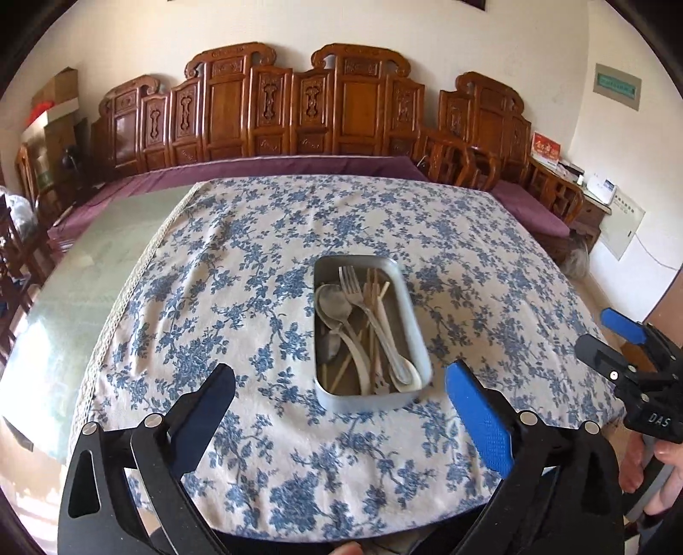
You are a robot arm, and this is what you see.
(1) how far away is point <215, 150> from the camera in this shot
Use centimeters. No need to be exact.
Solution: 116 centimeters
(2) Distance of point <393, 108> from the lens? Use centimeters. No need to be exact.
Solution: 113 centimeters
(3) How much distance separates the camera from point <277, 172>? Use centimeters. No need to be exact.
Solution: 103 centimeters
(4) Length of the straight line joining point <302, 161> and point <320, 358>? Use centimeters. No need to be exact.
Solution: 109 centimeters
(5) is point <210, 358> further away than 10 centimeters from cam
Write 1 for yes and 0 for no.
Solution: 1
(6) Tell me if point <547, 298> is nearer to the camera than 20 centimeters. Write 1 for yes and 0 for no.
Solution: 0
